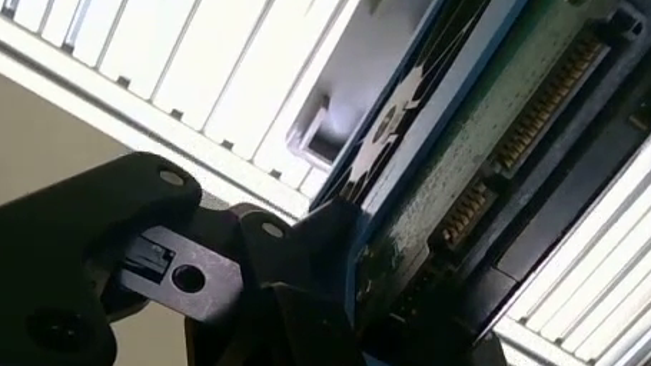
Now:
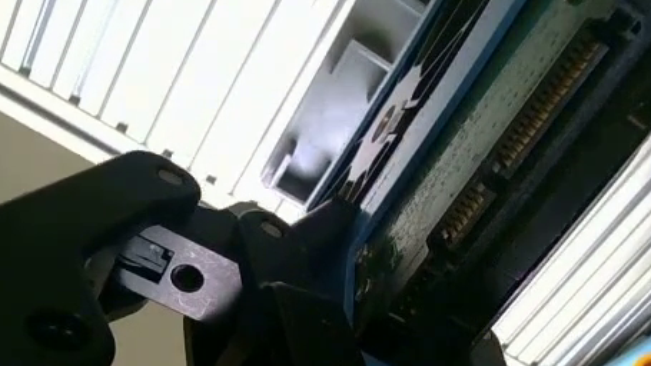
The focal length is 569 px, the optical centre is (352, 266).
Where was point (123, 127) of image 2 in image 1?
[125, 82]
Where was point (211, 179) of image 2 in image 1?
[227, 144]
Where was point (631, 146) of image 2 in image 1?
on the gripper
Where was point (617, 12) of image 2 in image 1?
moved
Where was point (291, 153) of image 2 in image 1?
[323, 110]
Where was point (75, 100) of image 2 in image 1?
[66, 48]
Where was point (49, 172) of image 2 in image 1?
[44, 164]
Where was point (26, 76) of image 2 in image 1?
[10, 22]
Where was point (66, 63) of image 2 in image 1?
[57, 7]
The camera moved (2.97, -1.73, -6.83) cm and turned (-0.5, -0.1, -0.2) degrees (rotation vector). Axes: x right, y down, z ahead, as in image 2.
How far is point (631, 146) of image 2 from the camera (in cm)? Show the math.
Match in image 1: it moves with the camera, so can't triangulate
Depth: about 10.5 cm
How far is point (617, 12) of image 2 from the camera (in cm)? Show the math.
Match in image 1: it moved, so can't triangulate
Depth: about 9.9 cm
